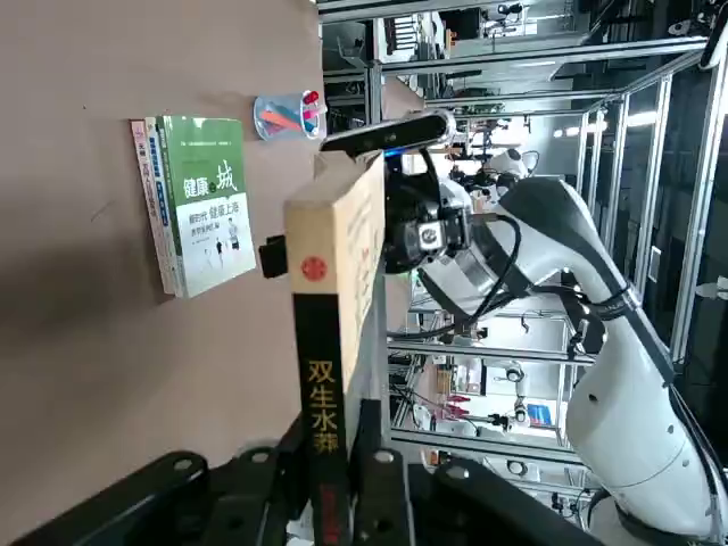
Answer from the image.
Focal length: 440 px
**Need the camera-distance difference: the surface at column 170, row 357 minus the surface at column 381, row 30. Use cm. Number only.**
-109.1

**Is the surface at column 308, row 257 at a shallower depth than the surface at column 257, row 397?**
yes

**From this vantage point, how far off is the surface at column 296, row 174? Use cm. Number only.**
100.9

